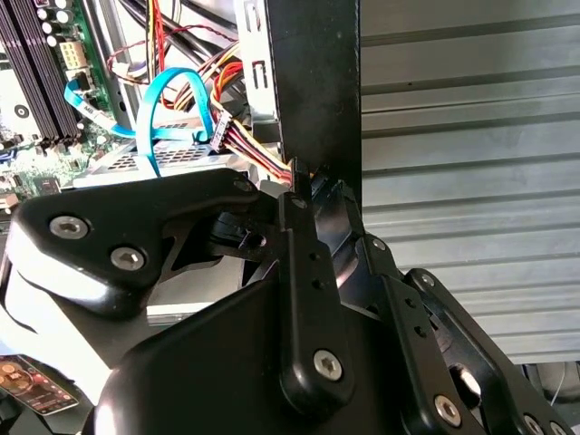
Of pixel (300, 24) and pixel (337, 360), the lower depth value goes to pixel (337, 360).
The distance from the camera to pixel (327, 322) is 7.7 cm.
For pixel (36, 283) versus pixel (555, 107), the deeper object is pixel (555, 107).
Measured from the camera, pixel (507, 144) sits behind pixel (140, 192) by 25.1 cm.
Taking depth into account, pixel (140, 192) and pixel (36, 283) are 3.0 cm apart.
